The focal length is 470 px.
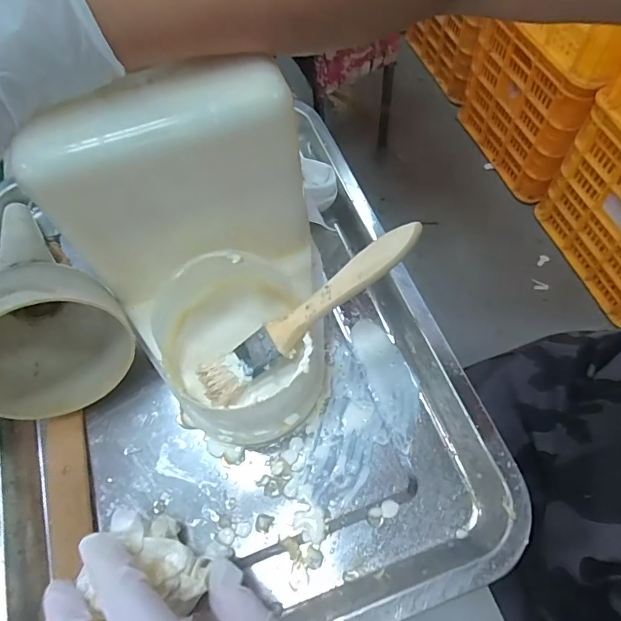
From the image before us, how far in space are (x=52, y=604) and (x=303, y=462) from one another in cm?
14.2

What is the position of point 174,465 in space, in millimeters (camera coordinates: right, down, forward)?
(-85, 97, 291)

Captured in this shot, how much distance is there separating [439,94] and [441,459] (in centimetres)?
145.1

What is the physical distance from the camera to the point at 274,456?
0.942 feet

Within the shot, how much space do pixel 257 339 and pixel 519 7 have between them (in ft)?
0.68

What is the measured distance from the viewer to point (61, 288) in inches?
9.84

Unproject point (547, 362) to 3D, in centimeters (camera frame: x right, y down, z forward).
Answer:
(21.0, 4.6, 41.3)

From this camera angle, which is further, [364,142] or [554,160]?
[364,142]

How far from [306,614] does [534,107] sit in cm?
120.9

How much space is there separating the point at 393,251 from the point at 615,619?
270 mm

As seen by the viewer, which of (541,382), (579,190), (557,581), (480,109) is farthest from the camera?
(480,109)

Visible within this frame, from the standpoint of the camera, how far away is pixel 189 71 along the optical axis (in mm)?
210

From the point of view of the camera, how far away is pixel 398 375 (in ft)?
1.01

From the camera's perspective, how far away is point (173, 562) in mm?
241

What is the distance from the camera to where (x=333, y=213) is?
1.203 ft

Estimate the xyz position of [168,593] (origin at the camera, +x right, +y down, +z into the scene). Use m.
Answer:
(-0.071, 0.143, 0.234)

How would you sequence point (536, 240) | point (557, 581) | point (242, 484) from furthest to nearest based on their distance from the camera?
point (536, 240)
point (557, 581)
point (242, 484)

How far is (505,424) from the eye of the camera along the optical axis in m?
0.39

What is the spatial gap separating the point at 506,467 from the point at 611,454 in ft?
0.36

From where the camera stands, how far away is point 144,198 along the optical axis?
22.8cm

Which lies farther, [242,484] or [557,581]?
[557,581]

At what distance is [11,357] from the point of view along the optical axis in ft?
0.98

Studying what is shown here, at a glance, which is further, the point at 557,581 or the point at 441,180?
the point at 441,180
